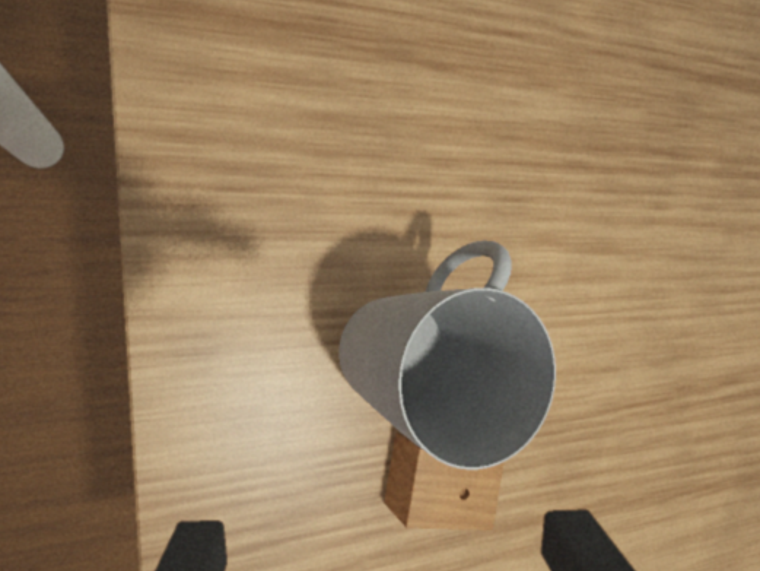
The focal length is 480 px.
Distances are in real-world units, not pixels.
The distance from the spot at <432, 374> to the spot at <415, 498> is 9 centimeters.
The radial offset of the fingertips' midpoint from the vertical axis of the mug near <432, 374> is 10 centimeters.
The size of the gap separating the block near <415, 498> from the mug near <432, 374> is 2 centimeters.
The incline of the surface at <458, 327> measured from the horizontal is 86°.
